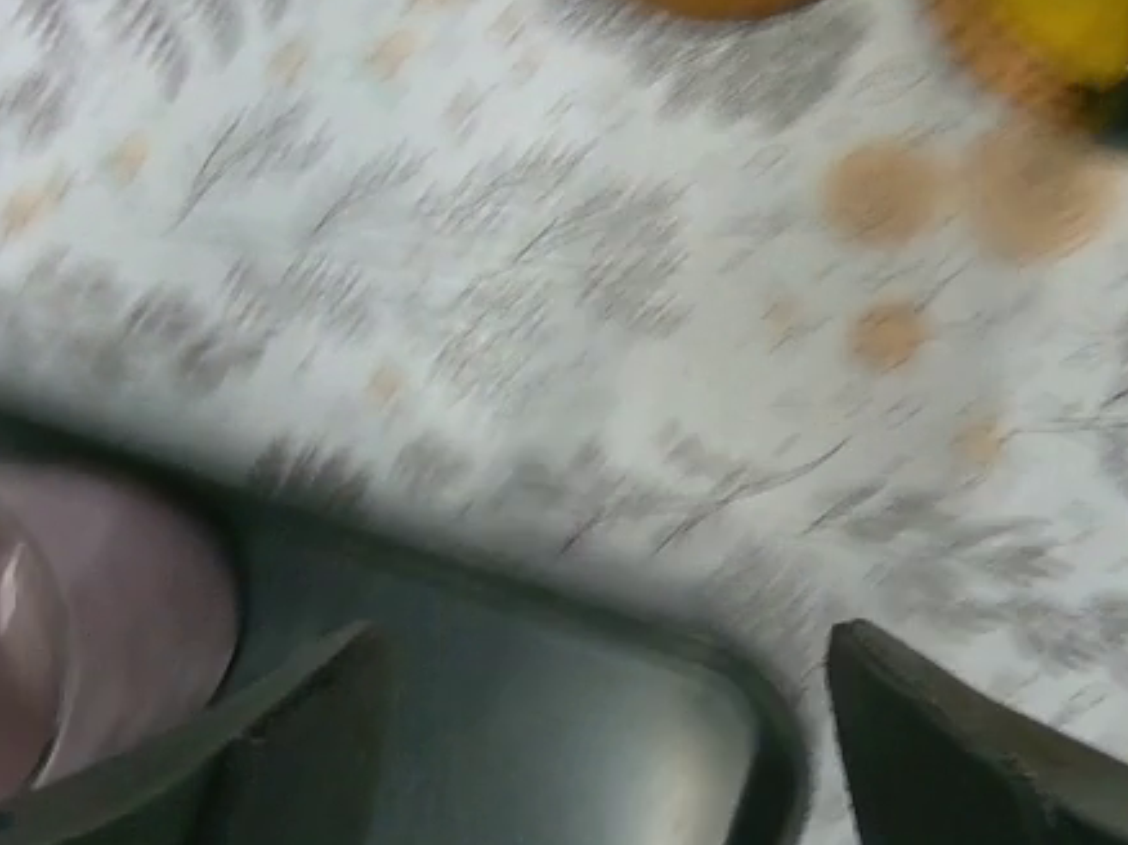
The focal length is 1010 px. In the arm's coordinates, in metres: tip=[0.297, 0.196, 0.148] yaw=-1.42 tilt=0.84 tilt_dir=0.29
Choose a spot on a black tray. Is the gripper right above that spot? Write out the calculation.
Black tray: at (591, 794)
Spot straight below the gripper: (692, 561)
Error right in the picture ≈ -0.030 m
Error up in the picture ≈ -0.069 m
Picture right, in the arm's axes = (cos(yaw), sin(yaw)) = (cos(-1.42), sin(-1.42)) = (0.150, -0.989)
Picture up, in the arm's axes = (-sin(yaw), cos(yaw)) = (0.989, 0.150)
Move = error right × picture right + error up × picture up = -0.030 × (0.150, -0.989) + (-0.069) × (0.989, 0.150) = (-0.073, 0.019) m
New position = tip + move = (0.297, 0.196) + (-0.073, 0.019) = (0.224, 0.215) m
Distance to move = √((-0.073)² + 0.019²) = 0.075 m
Lined up (within 0.02 m)? 0.075 ≥ 0.02, so no
